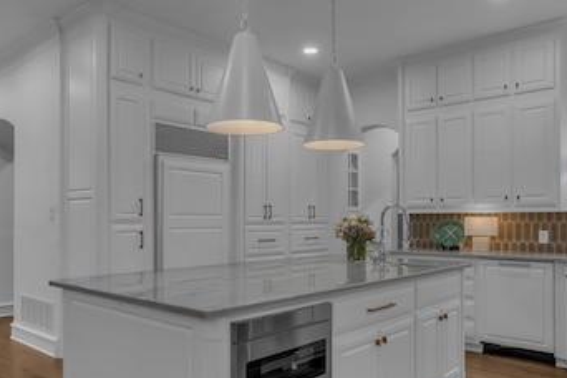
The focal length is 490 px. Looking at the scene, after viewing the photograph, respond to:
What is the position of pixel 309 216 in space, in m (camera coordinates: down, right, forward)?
(0.34, 0.31, 5.88)

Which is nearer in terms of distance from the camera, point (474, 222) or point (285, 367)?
point (285, 367)

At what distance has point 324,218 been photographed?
6.12m

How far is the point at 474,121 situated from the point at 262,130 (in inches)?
111

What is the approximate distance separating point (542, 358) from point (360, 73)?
367 centimetres

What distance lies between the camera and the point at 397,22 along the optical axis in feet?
14.6

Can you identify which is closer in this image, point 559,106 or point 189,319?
point 189,319

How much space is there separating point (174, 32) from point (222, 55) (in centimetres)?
61

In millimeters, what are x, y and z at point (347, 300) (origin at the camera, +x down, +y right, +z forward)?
(522, 297, 2234)

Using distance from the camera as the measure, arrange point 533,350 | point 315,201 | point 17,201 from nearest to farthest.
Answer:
point 533,350 < point 17,201 < point 315,201

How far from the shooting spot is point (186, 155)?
15.2ft

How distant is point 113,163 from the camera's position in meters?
4.11

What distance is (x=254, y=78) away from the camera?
256 cm

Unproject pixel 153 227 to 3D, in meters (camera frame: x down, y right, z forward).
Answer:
(0.35, -1.14, 4.30)

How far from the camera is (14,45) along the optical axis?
4964 millimetres

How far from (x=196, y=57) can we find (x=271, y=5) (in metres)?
1.03

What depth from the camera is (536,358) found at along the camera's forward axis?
13.4 ft

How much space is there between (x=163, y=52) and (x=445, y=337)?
3.37 metres

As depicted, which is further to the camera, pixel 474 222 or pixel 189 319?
pixel 474 222

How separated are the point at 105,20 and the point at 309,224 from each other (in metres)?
3.09

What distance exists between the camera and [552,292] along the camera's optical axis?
3931mm

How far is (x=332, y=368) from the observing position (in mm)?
2149

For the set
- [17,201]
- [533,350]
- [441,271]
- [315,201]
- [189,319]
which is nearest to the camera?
[189,319]
